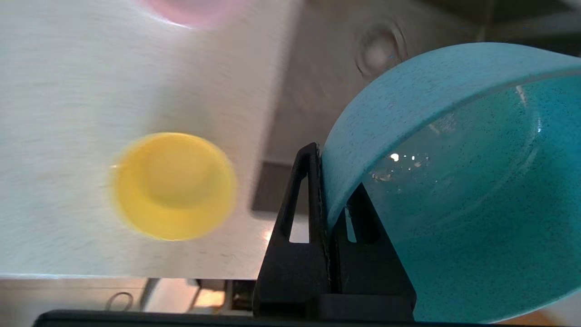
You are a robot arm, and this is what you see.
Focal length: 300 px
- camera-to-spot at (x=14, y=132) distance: 28cm
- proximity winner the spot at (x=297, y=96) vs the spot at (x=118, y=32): the spot at (x=118, y=32)
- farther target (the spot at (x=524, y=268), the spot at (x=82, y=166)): the spot at (x=82, y=166)
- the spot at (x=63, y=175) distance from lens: 31cm
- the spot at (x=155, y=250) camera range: 37cm
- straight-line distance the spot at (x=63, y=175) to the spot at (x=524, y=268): 39cm
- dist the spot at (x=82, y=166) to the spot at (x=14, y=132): 6cm
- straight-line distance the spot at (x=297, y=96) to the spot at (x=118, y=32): 34cm
